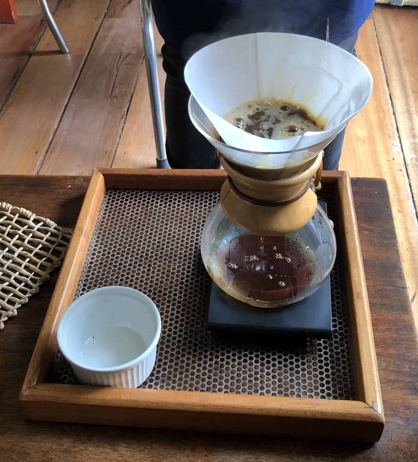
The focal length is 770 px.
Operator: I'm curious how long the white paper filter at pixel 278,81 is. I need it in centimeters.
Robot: 17.5 cm.
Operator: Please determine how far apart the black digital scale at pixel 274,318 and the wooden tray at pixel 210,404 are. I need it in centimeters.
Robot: 11.3 cm.
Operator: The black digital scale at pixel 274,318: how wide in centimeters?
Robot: 12.3 cm.
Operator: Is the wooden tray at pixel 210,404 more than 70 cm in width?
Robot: No.
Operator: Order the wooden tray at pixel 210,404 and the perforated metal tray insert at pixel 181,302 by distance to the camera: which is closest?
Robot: The wooden tray.
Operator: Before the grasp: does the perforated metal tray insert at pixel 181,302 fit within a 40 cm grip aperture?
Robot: Yes.
